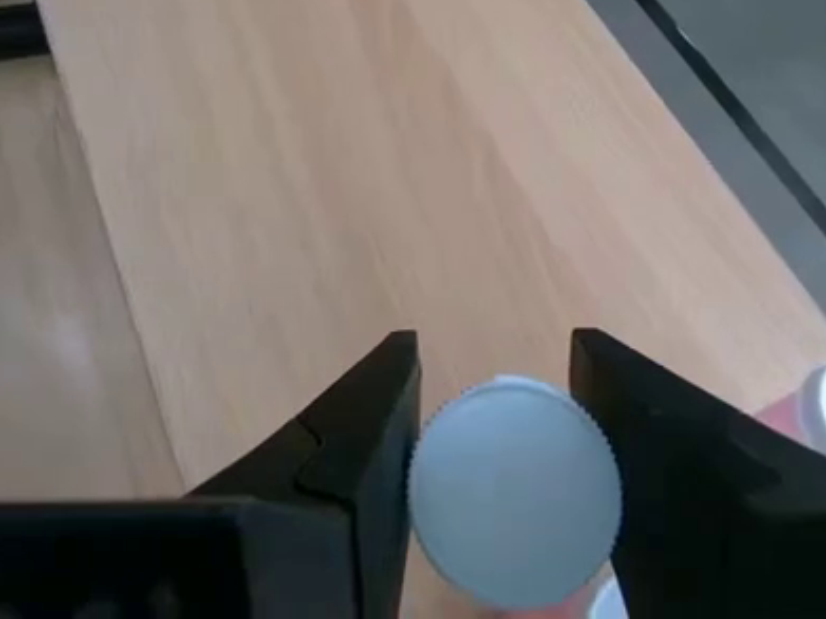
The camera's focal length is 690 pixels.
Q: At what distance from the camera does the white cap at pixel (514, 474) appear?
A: 8.1 cm
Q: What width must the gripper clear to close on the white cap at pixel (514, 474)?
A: 2.6 cm
